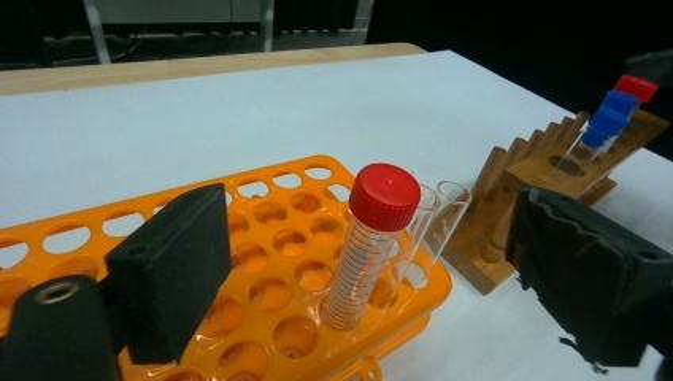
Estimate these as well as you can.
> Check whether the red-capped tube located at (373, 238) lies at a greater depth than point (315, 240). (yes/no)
no
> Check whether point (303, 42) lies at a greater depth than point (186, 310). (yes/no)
yes
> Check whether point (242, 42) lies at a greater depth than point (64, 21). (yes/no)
yes
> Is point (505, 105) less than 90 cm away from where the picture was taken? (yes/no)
yes
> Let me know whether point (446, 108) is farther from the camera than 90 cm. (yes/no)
no
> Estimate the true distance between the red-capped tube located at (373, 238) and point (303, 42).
248 cm or so.
